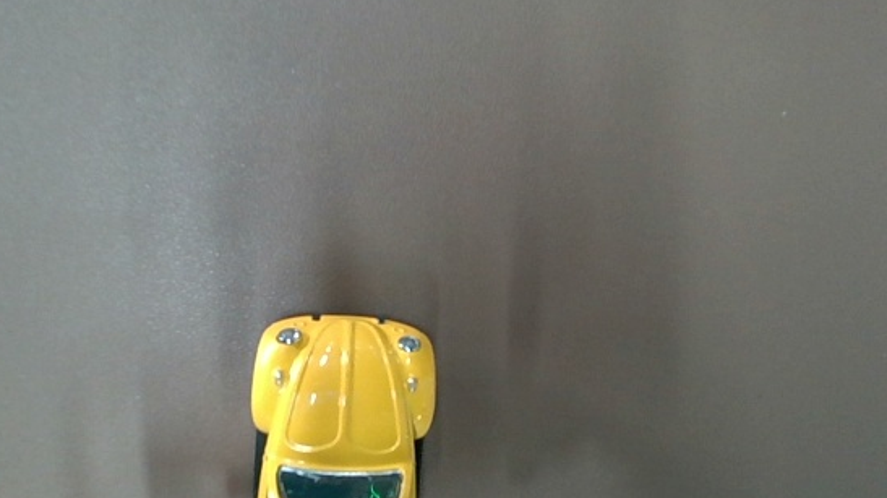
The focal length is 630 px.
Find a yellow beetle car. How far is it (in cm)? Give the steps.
Position in the image: (346, 385)
Opposite edges: (257, 490), (416, 497)
Size in the image = sqrt((416 - 257)^2 + (497 - 490)^2) = 159 px
Actual size: about 3.9 cm
Depth = focal length * actual size / size in the image = 630 * 3.9 / 159 = 15.5 cm
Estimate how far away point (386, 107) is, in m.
0.17
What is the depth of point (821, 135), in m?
0.18
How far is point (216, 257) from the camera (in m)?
0.17
